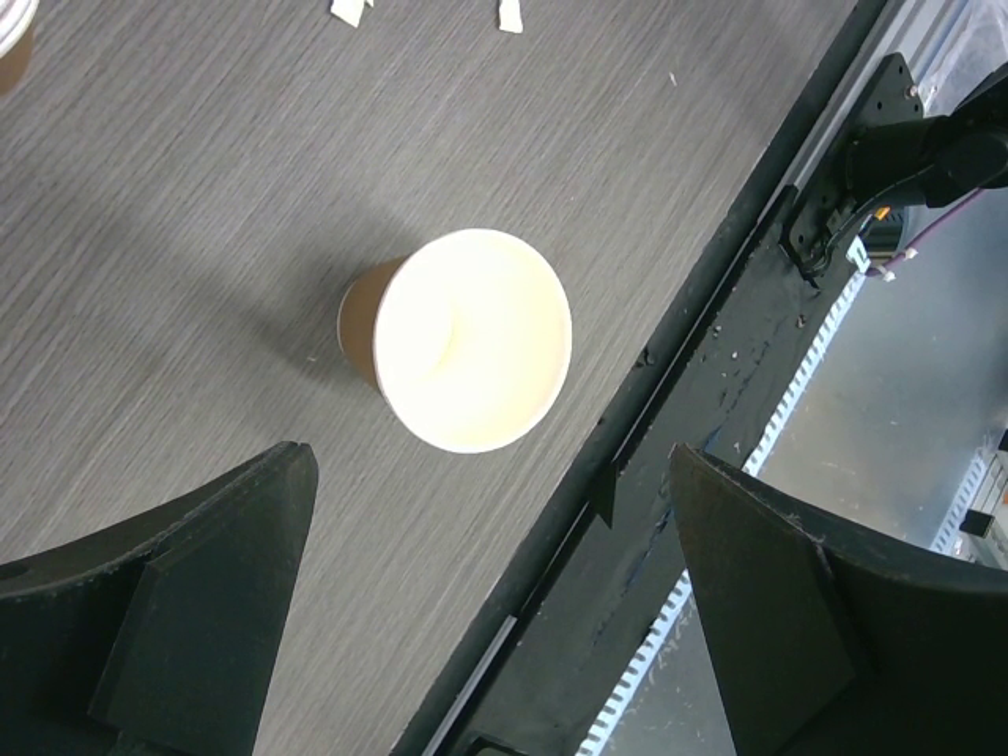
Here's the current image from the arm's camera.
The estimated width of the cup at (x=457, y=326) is 85 mm.
